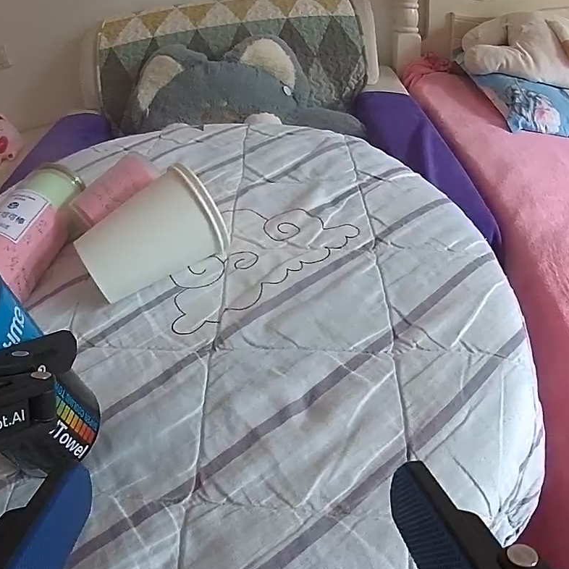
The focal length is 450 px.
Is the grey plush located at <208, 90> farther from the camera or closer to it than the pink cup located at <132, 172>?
Farther.
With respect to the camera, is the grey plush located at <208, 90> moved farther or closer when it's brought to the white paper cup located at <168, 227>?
Closer.
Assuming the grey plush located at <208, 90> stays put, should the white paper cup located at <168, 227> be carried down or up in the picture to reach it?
Up.
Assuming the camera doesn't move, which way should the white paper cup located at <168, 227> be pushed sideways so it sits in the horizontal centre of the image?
Right.
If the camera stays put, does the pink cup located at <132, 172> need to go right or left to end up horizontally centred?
Right.
